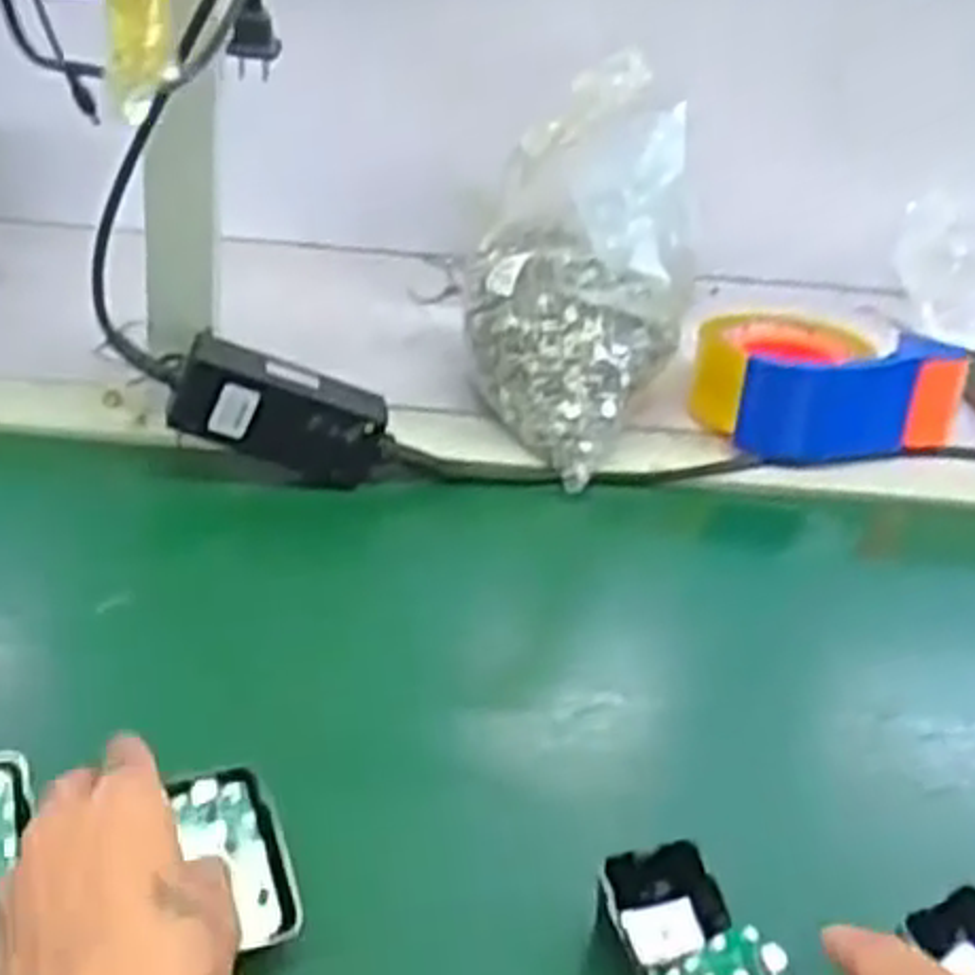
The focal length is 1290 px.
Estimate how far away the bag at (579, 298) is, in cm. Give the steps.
Edge pixels: (652, 73), (501, 424)
True size ≈ 21.6 cm
Apparent size = √((652 - 501)² + (424 - 73)²) = 382 px
Distance from the camera = focal length · true size / apparent size = 1290 · 21.6 / 382 = 72.9 cm
